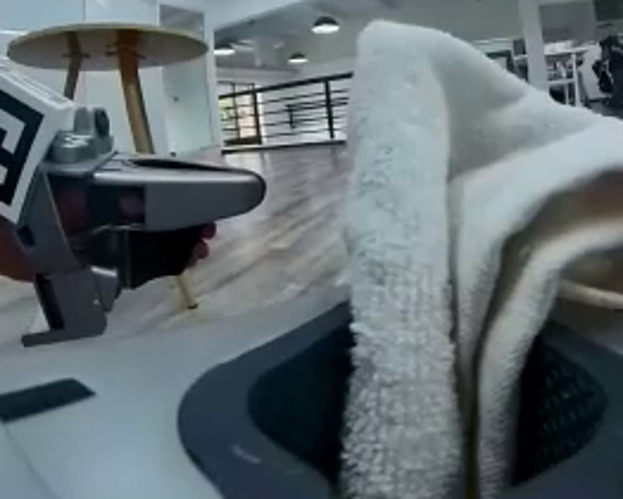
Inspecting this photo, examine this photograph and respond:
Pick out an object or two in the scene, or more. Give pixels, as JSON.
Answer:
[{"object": "cloth", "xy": [436, 245]}]

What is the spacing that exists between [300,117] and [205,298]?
4650 millimetres

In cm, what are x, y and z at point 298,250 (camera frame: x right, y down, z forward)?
(-4.6, 0.5, 134.2)

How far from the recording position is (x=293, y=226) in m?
1.644

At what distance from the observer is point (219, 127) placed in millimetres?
5780

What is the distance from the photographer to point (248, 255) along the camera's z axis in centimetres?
137.0

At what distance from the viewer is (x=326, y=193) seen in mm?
2206

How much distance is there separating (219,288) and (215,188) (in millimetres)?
943

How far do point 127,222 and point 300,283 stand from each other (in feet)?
2.882

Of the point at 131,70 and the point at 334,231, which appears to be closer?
the point at 131,70

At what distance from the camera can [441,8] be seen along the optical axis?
4.714 m

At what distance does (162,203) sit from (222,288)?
94.0 cm

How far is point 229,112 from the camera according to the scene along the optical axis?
602.5 centimetres

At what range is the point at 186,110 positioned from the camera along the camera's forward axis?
5.784m

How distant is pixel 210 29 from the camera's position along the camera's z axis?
5250 mm

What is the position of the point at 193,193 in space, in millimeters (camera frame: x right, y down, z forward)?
(-70, -30, 220)
